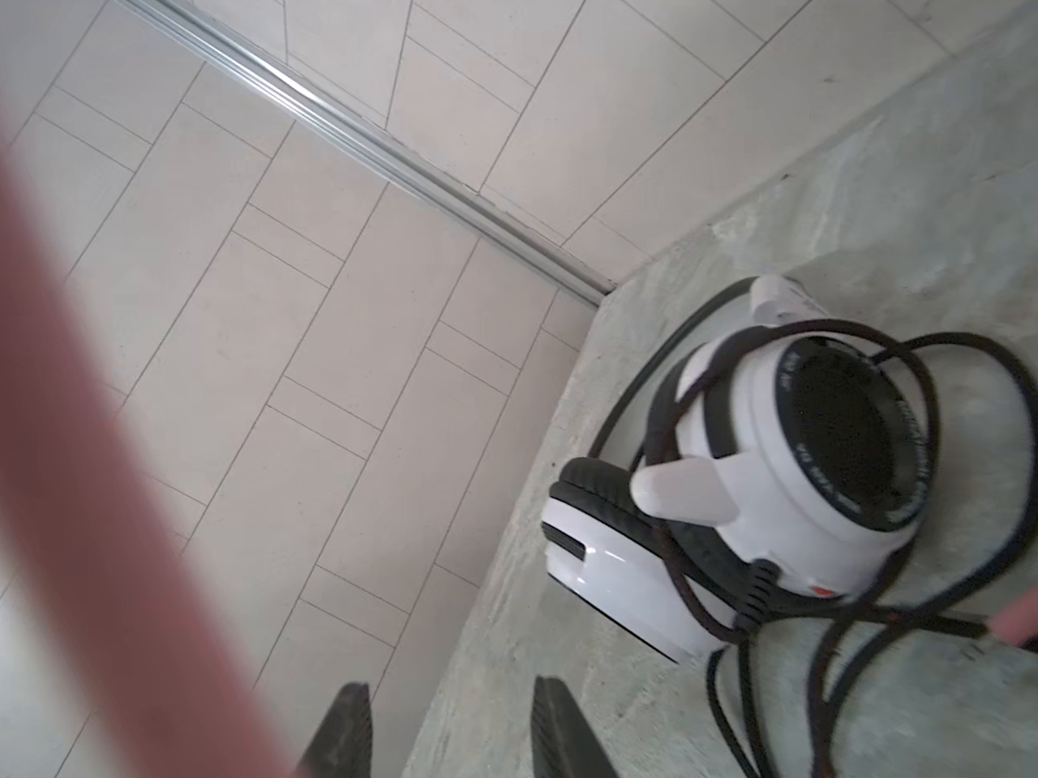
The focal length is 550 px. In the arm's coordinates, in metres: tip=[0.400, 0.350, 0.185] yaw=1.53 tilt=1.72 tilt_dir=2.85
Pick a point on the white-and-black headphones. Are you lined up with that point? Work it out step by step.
White-and-black headphones: pixel (793, 481)
Where the gripper would land if it went straight down: below the picture
Offset right in the picture ≈ 0.068 m
Offset up in the picture ≈ 0.083 m
Picture right, in the arm's axes = (cos(yaw), sin(yaw)) = (cos(1.53), sin(1.53)) = (0.041, 0.999)
Picture up, in the arm's axes = (-sin(yaw), cos(yaw)) = (-0.999, 0.041)
Move = offset right · picture right + offset up · picture up = 0.068 · (0.041, 0.999) + 0.083 · (-0.999, 0.041) = (-0.080, 0.071) m
Target = tip + move = (0.400, 0.350) + (-0.080, 0.071) = (0.320, 0.421) m
Distance to move = √((-0.080)² + 0.071²) = 0.107 m
Lined up (within 0.02 m)? 0.107 ≥ 0.02, so no
